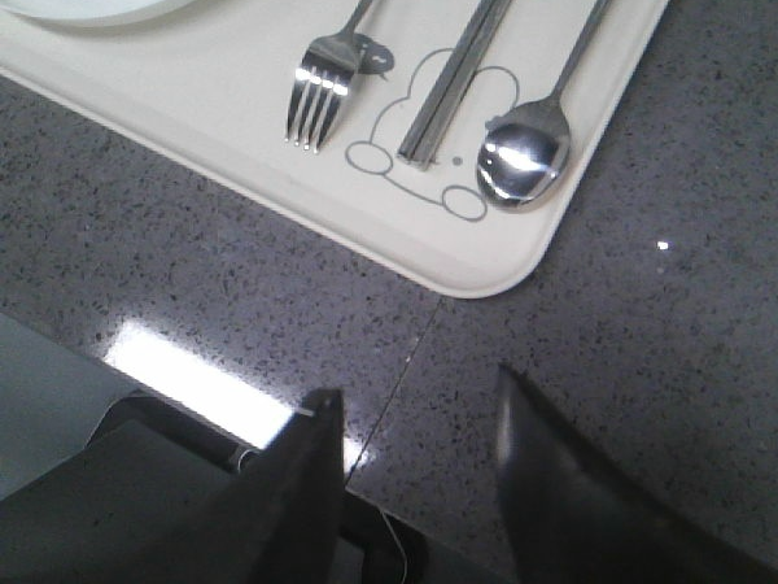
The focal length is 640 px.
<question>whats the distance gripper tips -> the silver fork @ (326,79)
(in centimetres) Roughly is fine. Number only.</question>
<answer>21</answer>
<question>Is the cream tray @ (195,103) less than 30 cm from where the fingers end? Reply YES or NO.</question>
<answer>YES</answer>
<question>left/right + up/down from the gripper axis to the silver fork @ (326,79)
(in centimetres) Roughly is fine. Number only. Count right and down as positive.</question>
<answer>(-4, -4)</answer>
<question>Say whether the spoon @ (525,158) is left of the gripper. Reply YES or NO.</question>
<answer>NO</answer>
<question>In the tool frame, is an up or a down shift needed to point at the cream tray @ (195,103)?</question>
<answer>up</answer>
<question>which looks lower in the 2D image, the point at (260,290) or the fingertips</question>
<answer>the fingertips</answer>
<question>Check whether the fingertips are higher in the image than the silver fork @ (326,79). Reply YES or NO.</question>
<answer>NO</answer>
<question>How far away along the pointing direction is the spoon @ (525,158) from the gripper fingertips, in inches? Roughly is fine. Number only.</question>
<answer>7</answer>
